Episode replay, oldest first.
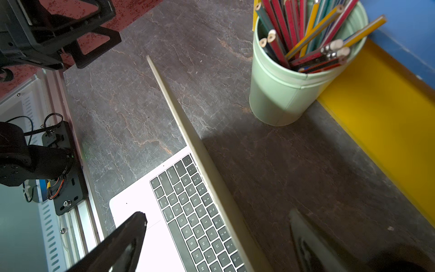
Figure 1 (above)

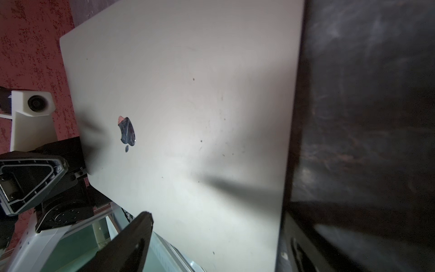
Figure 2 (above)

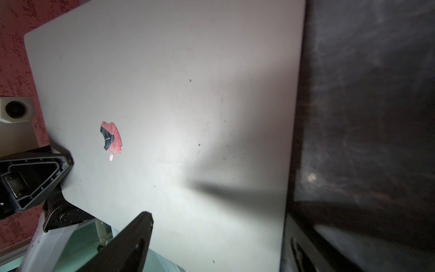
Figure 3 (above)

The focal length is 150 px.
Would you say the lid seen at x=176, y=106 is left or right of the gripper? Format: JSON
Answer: {"value": "left"}
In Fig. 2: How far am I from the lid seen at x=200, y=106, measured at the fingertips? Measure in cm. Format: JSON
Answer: {"value_cm": 6.8}
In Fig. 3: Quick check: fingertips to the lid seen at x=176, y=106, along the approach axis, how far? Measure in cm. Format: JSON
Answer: {"value_cm": 3.4}
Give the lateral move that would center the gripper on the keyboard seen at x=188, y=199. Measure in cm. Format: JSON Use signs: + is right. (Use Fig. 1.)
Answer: {"right_cm": -4.9}
